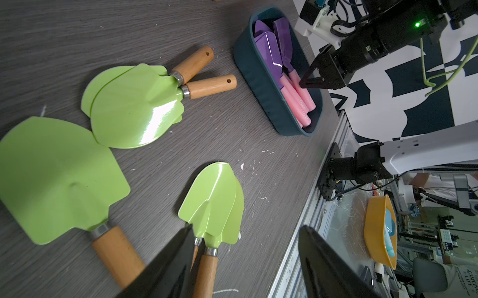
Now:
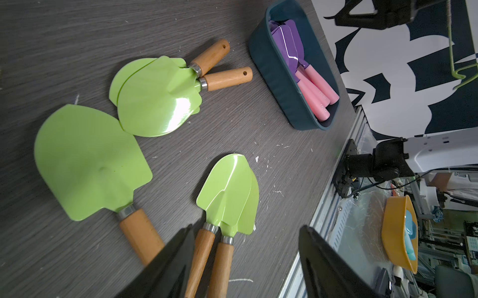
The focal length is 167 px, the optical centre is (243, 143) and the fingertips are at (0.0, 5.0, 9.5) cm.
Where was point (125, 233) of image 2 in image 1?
[98, 253]
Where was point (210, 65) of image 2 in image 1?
[192, 73]
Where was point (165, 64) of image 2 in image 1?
[144, 72]
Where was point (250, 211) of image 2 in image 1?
[235, 219]
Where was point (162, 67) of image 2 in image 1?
[141, 76]
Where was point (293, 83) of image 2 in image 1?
[277, 90]
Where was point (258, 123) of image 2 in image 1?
[243, 130]
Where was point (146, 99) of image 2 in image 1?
[122, 109]
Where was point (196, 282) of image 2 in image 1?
out of view
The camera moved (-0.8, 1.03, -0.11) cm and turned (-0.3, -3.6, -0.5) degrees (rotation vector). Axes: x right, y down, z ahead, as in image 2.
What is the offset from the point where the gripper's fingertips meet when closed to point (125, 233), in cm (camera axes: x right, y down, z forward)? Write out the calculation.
In image 1: (98, 253)
Lens distortion: small
Corrected for the turn = (98, 253) rotated by (0.3, 3.6, 0.5) degrees = (115, 245)
Parallax in y = 245 - 233 = 12 px
Pixels from centre = 245 - 143 = 102 px
Depth = (focal length · move down - pixels from centre · move ahead) / parallax = (167 · 1.03 - 102 · (-0.11)) / 12 = (172.01 - (-11.22)) / 12 = 183.23 / 12 = 15.3 cm
Right of the camera ≈ -10.9 cm
Down from the camera ≈ 7.8 cm
From the fingertips = (right, down, depth) - fingertips = (-10.9, 7.8, 15.3) - (0.0, 5.0, 9.5) = (-10.9, 2.8, 5.8) cm
Between the fingers? no
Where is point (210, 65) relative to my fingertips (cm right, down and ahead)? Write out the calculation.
In image 1: (192, 73)
Lens distortion: small
Corrected for the turn = (192, 73) rotated by (0.3, 3.6, 0.5) degrees = (204, 73)
Parallax in y = 73 - 65 = 8 px, too small to triangulate
Estimated depth ≈ 23.7 cm
Right of the camera ≈ -4.6 cm
Down from the camera ≈ -10.3 cm
From the fingertips = (right, down, depth) - fingertips = (-4.6, -10.3, 23.7) - (0.0, 5.0, 9.5) = (-4.6, -15.3, 14.2) cm
Between the fingers? no
